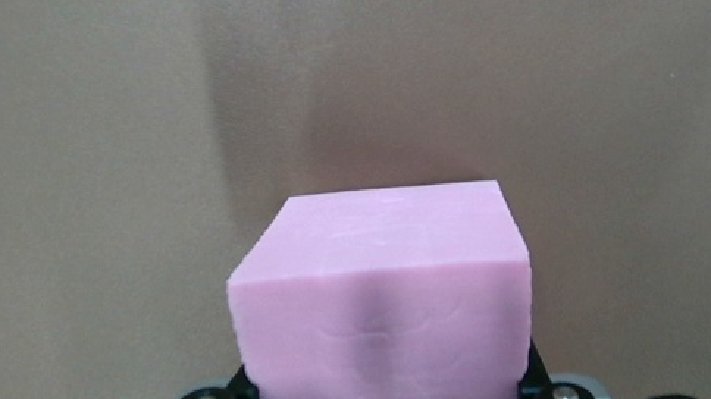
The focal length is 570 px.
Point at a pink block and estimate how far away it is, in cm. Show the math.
Pixel: (379, 301)
Edges: (235, 332), (529, 332)
Apparent size = 529 − 235 = 294 px
True size ≈ 5.9 cm
Depth = focal length × true size / apparent size = 570 × 5.9 / 294 = 11.4 cm
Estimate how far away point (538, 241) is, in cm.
17.8
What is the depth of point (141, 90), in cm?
16.2
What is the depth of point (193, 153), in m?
0.166
